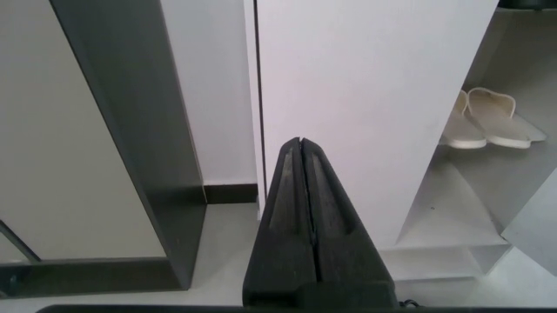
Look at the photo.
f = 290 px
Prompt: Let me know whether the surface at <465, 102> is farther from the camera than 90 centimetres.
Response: no

